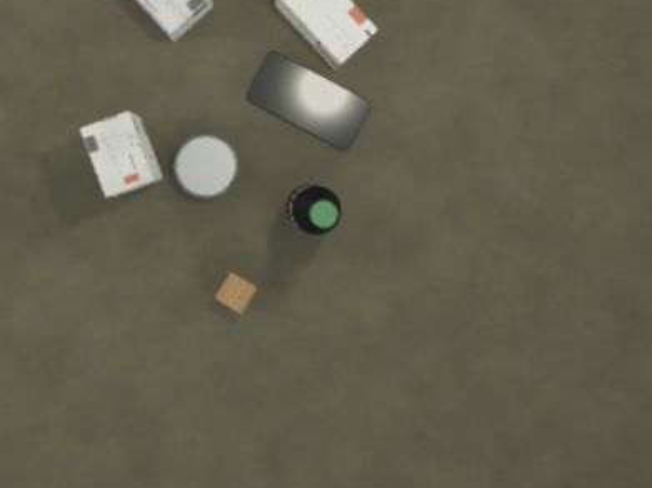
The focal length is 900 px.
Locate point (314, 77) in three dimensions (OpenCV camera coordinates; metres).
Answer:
(-0.016, -0.227, 1.214)

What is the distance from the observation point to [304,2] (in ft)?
3.742

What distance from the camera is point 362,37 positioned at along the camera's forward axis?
1151mm

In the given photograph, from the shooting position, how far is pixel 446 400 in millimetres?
1277

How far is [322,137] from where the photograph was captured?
122.2cm

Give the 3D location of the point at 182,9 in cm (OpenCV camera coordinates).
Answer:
(-18.3, -30.1, 112.6)

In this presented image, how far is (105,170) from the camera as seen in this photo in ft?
3.492

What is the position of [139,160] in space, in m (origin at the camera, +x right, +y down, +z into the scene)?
(-0.225, -0.101, 1.067)

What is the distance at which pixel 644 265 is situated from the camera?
1.289 m

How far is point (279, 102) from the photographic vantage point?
47.74 inches

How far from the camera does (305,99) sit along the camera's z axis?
1.216 metres

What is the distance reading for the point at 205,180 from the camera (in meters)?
1.185
